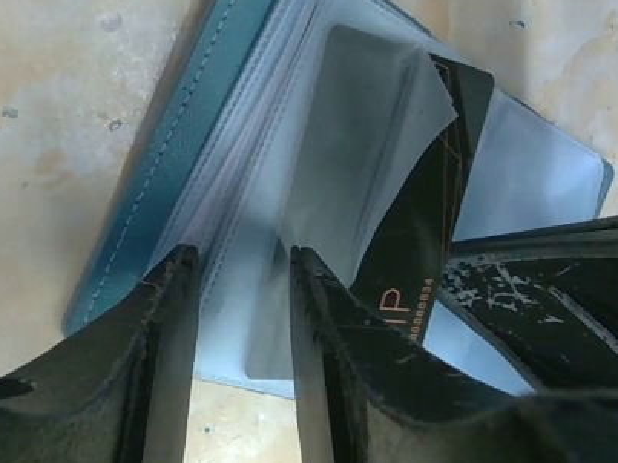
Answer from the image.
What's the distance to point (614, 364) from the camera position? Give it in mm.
160 mm

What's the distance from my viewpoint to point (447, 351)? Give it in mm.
205 mm

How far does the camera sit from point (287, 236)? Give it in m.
0.163 m

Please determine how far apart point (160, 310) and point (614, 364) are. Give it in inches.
4.3 in

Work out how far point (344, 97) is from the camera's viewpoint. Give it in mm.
161 mm

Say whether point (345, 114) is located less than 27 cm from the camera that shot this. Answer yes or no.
yes

